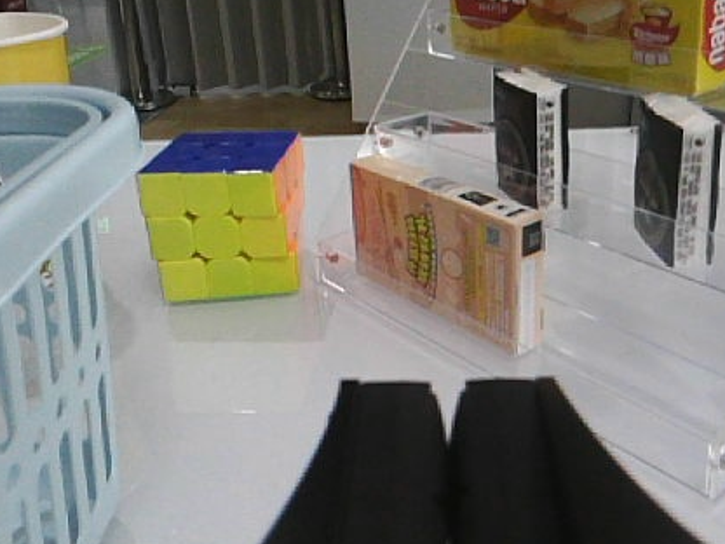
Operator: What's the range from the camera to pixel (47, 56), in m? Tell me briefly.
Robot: Pixel (47, 56) appears at a camera distance of 0.557 metres.
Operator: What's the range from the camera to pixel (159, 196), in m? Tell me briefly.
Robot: Pixel (159, 196) appears at a camera distance of 0.557 metres.
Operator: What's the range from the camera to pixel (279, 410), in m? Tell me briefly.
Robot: Pixel (279, 410) appears at a camera distance of 0.470 metres.
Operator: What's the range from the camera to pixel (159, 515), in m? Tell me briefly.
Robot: Pixel (159, 515) appears at a camera distance of 0.404 metres.
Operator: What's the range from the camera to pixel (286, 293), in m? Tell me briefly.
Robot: Pixel (286, 293) appears at a camera distance of 0.589 metres.
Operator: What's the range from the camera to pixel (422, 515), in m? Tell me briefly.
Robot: Pixel (422, 515) appears at a camera distance of 0.089 metres.
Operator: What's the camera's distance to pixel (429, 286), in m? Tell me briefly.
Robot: Pixel (429, 286) has a depth from the camera of 0.538 metres.
